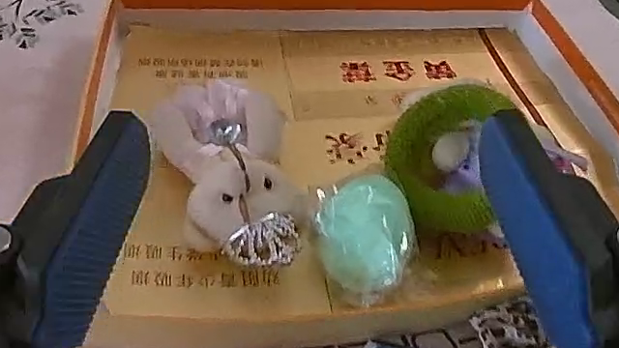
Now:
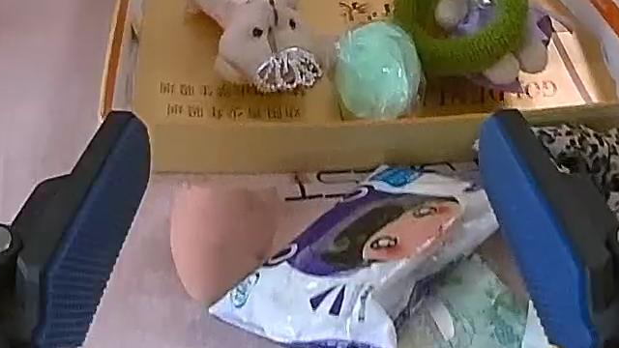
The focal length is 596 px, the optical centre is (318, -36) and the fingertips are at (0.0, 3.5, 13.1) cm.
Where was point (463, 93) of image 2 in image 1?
[463, 246]
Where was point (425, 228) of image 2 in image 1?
out of view
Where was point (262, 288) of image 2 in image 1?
out of view
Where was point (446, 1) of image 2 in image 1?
[444, 140]
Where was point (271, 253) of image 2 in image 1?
out of view
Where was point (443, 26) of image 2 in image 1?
[441, 170]
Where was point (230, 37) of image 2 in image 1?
[199, 199]
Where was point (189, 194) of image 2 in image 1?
out of view
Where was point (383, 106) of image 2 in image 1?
[369, 282]
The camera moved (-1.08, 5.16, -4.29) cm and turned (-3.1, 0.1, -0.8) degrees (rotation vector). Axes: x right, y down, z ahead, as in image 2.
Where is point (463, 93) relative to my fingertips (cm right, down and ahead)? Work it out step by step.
Match in image 1: (463, 246)
Lens distortion: too large to triangulate
Estimated depth ≈ 30.9 cm
Right of the camera ≈ 7.8 cm
Down from the camera ≈ 7.0 cm
From the fingertips = (right, down, depth) - fingertips = (7.8, 7.0, 30.9) - (0.0, 3.5, 13.1) = (7.8, 3.5, 17.8) cm
Between the fingers? no
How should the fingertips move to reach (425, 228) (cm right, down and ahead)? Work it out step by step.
Match in image 1: out of view, so can't triangulate
Estimated depth ≈ 17.9 cm
Right of the camera ≈ 3.5 cm
Down from the camera ≈ 8.6 cm
From the fingertips = (right, down, depth) - fingertips = (3.5, 8.6, 17.9) - (0.0, 3.5, 13.1) = (3.5, 5.1, 4.8) cm
Between the fingers? no
